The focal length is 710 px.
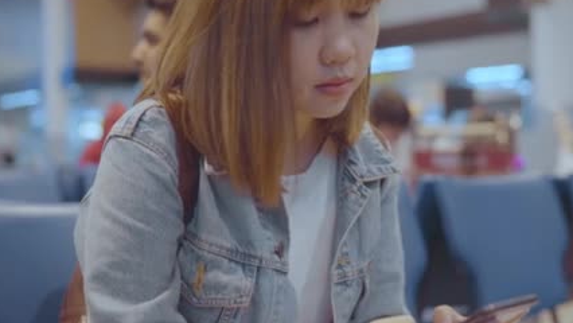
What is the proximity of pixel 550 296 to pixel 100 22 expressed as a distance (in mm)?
9010

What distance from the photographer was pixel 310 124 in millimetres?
1074

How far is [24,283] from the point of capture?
4.27ft

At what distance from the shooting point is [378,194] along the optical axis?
43.6 inches

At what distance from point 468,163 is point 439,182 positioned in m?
3.44

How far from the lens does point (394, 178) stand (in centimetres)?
116

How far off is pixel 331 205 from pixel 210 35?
12.8 inches

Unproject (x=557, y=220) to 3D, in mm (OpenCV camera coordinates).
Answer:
(864, 187, 2241)

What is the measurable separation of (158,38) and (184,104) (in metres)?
1.55

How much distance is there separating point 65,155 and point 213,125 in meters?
9.56

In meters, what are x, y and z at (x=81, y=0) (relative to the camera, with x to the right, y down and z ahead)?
(-2.86, -2.24, 9.91)

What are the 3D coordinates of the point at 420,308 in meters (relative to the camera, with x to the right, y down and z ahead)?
(0.41, 0.45, 2.17)

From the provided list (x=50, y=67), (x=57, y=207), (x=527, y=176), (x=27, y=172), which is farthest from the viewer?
(x=50, y=67)

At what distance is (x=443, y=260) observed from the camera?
7.45 ft

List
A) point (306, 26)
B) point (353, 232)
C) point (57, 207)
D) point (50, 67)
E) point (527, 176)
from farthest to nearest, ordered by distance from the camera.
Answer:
point (50, 67) → point (527, 176) → point (57, 207) → point (353, 232) → point (306, 26)

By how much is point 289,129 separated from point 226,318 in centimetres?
26

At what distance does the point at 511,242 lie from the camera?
2088mm

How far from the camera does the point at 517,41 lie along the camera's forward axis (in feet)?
35.0

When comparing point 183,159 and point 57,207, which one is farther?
point 57,207

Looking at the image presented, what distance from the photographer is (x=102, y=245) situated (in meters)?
0.83

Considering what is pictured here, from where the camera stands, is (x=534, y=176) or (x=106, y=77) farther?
(x=106, y=77)

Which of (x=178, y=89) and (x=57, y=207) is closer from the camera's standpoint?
(x=178, y=89)

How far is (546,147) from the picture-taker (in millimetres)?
6510
